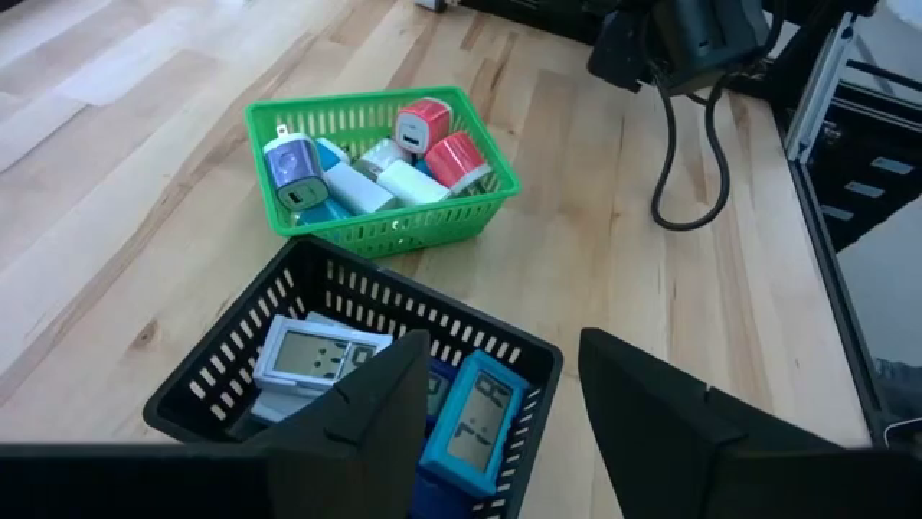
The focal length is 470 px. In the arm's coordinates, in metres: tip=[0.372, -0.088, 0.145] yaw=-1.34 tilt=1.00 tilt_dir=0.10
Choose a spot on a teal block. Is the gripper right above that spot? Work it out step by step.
Teal block: pixel (324, 205)
Where the gripper would land: (433, 467)
Offset right in the picture ≈ -0.073 m
Offset up in the picture ≈ 0.152 m
Picture right, in the arm's axes = (cos(yaw), sin(yaw)) = (cos(-1.34), sin(-1.34)) = (0.229, -0.973)
Picture up, in the arm's axes = (-sin(yaw), cos(yaw)) = (0.973, 0.229)
Move = offset right × picture right + offset up × picture up = -0.073 × (0.229, -0.973) + 0.152 × (0.973, 0.229) = (0.131, 0.106) m
Target = tip + move = (0.372, -0.088) + (0.131, 0.106) = (0.503, 0.018) m
Distance to move = √(0.131² + 0.106²) = 0.169 m
Lined up (within 0.02 m)? 0.169 ≥ 0.02, so no
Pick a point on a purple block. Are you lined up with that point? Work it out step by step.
Purple block: pixel (291, 166)
Where the gripper would land: (433, 467)
Offset right in the picture ≈ -0.091 m
Offset up in the picture ≈ 0.152 m
Picture right, in the arm's axes = (cos(yaw), sin(yaw)) = (cos(-1.34), sin(-1.34)) = (0.229, -0.973)
Picture up, in the arm's axes = (-sin(yaw), cos(yaw)) = (0.973, 0.229)
Move = offset right × picture right + offset up × picture up = -0.091 × (0.229, -0.973) + 0.152 × (0.973, 0.229) = (0.127, 0.123) m
Target = tip + move = (0.372, -0.088) + (0.127, 0.123) = (0.499, 0.035) m
Distance to move = √(0.127² + 0.123²) = 0.177 m
Lined up (within 0.02 m)? 0.177 ≥ 0.02, so no
